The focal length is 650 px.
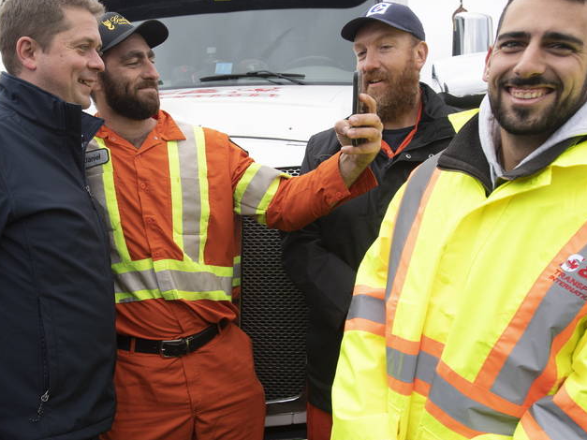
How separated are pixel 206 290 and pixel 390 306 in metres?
0.90

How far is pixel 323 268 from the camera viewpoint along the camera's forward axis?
2593mm

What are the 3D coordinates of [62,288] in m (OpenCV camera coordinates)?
(-0.71, 0.21, 1.93)

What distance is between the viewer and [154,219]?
94.6 inches

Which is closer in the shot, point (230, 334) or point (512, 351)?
point (512, 351)

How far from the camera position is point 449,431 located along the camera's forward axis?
1.60 meters

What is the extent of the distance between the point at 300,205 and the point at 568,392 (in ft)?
4.05

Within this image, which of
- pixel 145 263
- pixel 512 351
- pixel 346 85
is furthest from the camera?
pixel 346 85

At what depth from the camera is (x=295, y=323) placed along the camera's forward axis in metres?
2.92

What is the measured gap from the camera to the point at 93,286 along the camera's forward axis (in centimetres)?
201

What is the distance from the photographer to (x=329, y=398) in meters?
2.62

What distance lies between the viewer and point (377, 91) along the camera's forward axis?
2793 millimetres

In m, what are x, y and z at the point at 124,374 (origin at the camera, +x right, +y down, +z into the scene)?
(-0.63, 0.57, 2.34)

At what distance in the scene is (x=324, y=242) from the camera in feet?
8.91

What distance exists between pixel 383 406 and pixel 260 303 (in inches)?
48.2

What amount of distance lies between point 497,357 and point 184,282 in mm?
1244

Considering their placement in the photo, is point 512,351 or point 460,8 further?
point 460,8

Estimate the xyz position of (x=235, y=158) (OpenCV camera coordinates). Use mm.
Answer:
(-241, -252, 2671)

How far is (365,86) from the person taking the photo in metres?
2.83

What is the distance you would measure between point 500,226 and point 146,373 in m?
1.37

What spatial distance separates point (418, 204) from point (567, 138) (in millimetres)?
431

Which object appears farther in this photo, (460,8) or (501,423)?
(460,8)

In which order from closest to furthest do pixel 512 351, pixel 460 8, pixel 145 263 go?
pixel 512 351 → pixel 145 263 → pixel 460 8
